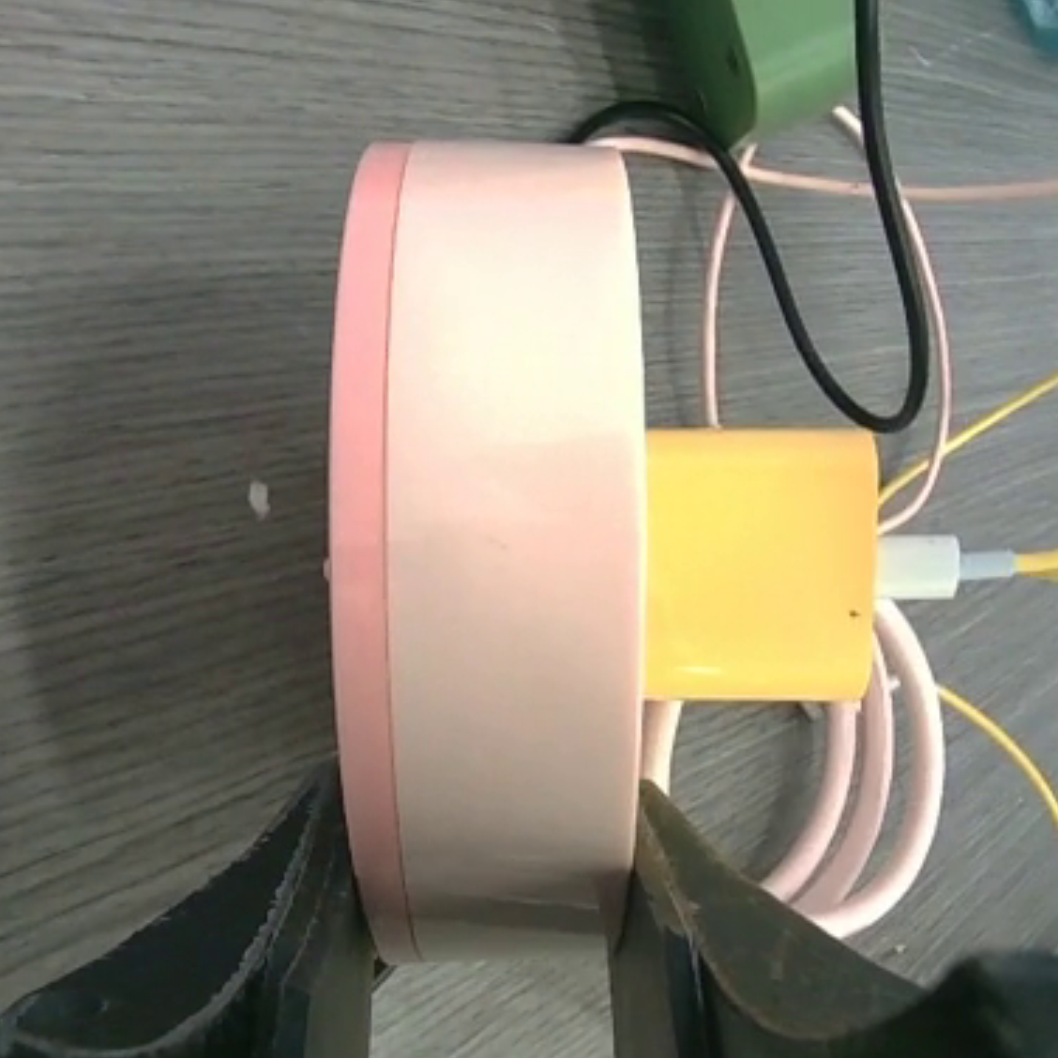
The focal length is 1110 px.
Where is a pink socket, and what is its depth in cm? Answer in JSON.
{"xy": [491, 322], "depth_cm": 9.9}
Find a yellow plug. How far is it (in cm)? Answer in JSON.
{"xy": [758, 595], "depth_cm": 16.3}
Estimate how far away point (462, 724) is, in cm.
10.3
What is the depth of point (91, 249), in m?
0.158
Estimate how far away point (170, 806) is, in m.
0.160
